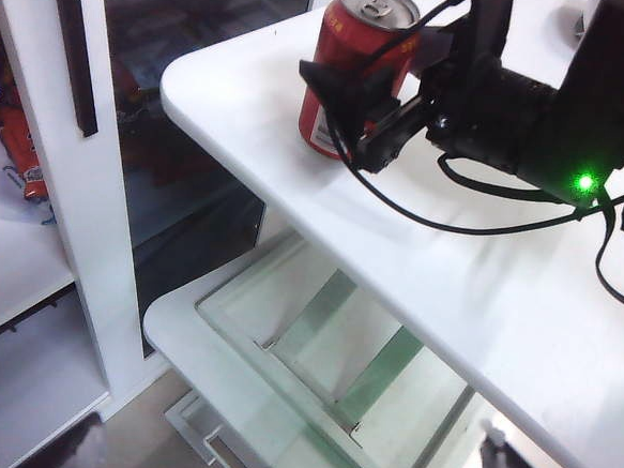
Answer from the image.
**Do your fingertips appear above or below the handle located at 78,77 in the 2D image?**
below

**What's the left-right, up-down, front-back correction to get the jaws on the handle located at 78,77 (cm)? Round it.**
19 left, 1 up and 31 forward

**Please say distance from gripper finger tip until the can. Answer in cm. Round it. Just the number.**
27

